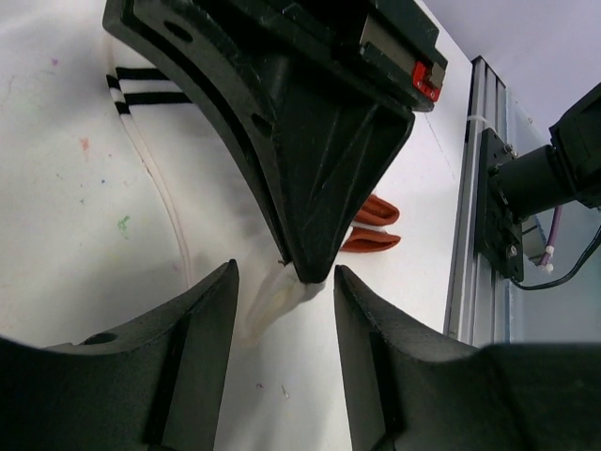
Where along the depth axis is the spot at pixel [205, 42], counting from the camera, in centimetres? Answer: 8.7 cm.
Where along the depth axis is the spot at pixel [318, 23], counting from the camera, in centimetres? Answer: 10.2 cm.
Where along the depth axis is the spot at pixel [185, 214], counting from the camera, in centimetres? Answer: 17.8 cm.
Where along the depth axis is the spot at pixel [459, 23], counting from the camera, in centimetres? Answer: 54.3 cm.
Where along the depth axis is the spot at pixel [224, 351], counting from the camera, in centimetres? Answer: 12.5 cm.
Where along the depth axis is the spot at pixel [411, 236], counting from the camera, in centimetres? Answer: 28.9 cm.
